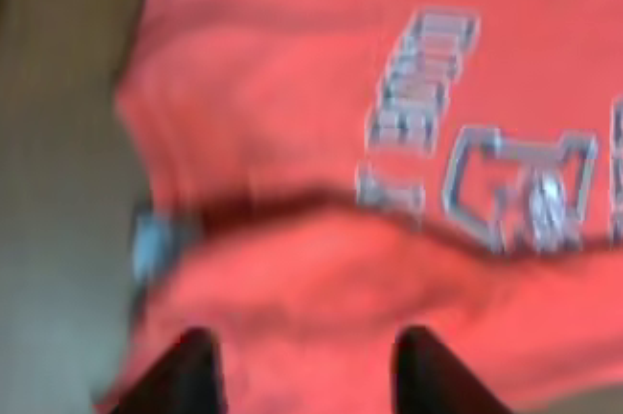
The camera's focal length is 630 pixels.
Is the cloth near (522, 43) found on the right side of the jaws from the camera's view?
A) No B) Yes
B) Yes
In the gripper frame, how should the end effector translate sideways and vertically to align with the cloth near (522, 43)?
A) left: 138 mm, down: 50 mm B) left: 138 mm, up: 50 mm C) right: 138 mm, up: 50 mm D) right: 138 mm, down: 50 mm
D) right: 138 mm, down: 50 mm
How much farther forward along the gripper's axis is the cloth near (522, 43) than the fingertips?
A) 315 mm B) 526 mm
A) 315 mm
